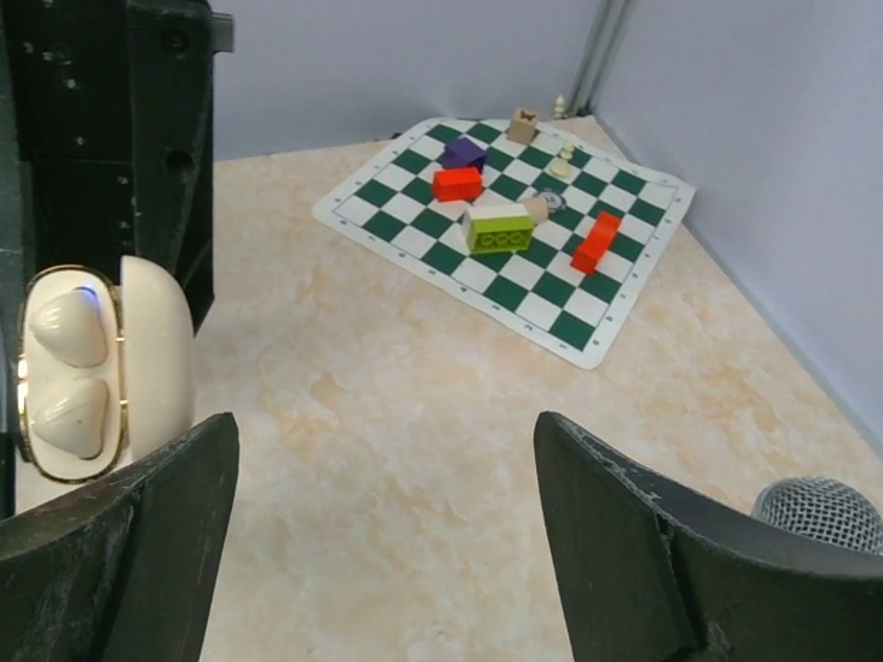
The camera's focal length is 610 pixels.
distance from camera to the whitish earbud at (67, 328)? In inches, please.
5.5
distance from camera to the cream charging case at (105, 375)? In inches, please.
5.7
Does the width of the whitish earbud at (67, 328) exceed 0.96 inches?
no
